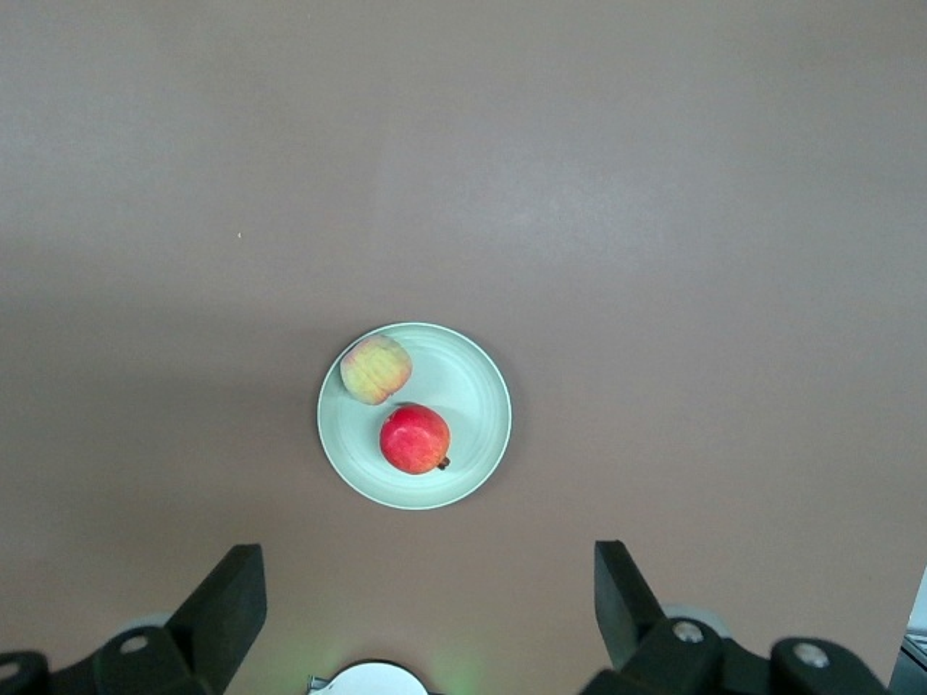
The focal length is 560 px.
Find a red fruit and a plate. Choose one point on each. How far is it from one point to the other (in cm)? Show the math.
Red fruit: at (413, 433), depth ≈ 60.5 cm
Plate: at (455, 380), depth ≈ 66.7 cm
Offset across the image ≈ 7.0 cm
Depth offset = 66.7 - 60.5 = 6.2 cm
Straight-line distance = √(offset across the image² + depth offset²) = √(7.0² + 6.2²) = 9.4 cm
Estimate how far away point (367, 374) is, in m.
0.60
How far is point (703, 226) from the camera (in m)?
0.65
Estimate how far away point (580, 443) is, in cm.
68.7
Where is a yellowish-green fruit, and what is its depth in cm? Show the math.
Position in the image: (378, 362)
Edge pixels: (350, 393), (399, 344)
Size in the image = √((399 - 350)² + (393 - 344)²) = 69 px
True size ≈ 7.5 cm
Depth = focal length × true size / size in the image = 560 × 7.5 / 69 = 60.9 cm
